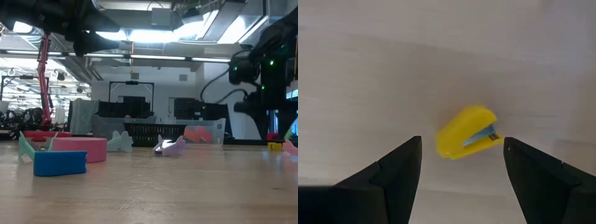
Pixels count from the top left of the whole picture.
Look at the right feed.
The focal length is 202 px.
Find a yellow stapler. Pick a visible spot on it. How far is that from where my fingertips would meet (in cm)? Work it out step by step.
Where the fingertips would meet: pixel (465, 145), depth ≈ 10.9 cm
Yellow stapler: pixel (465, 132), depth ≈ 11.8 cm
Ahead = object depth − fingertip depth = 11.8 − 10.9 = 0.9 cm
Right of the fingertips ≈ 0.1 cm
Down from the fingertips ≈ -0.6 cm
Distance = √(ahead² + right² + down²) = √(0.9² + 0.1² + (-0.6)²) = 1.1 cm
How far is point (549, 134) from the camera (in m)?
0.137
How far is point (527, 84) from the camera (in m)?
0.130
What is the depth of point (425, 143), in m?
0.133
